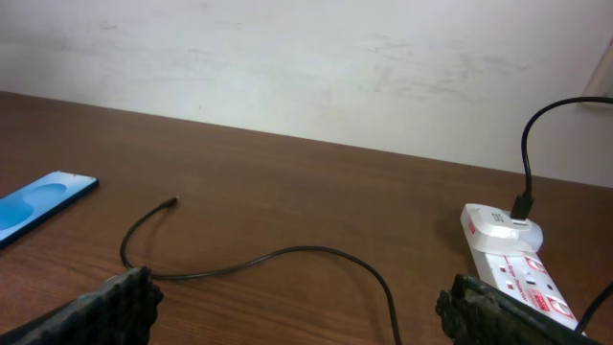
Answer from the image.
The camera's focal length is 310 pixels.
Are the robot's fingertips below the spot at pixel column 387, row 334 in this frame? no
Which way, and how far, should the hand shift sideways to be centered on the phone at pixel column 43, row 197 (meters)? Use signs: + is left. +0.328
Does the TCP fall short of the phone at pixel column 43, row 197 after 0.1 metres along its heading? yes
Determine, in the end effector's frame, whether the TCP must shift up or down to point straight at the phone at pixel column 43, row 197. down
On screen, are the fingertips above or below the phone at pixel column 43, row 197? below
